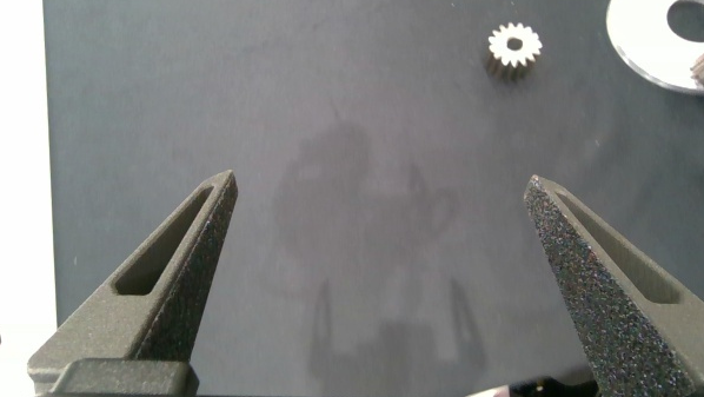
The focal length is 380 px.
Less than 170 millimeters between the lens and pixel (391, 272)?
Nope.
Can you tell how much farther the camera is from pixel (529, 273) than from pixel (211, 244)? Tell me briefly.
About 198 millimeters.
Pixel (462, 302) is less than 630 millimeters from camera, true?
Yep.
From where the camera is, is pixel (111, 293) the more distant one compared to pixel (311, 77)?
Nope.
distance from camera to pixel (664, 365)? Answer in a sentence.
The depth is 69 millimeters.
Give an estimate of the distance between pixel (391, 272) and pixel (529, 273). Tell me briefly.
roughly 107 millimeters
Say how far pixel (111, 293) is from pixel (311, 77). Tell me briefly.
About 316 millimeters, straight-line.
